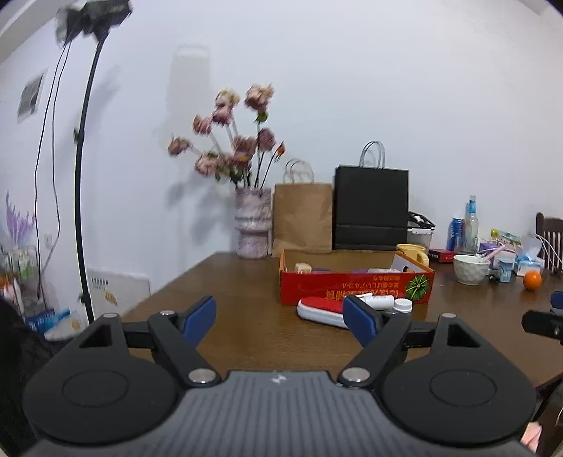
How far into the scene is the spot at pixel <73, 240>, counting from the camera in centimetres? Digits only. 110.2
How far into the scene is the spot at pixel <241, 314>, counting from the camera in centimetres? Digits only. 45.8
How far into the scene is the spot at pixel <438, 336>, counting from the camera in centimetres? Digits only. 7.5
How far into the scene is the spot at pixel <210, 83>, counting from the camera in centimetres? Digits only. 94.0
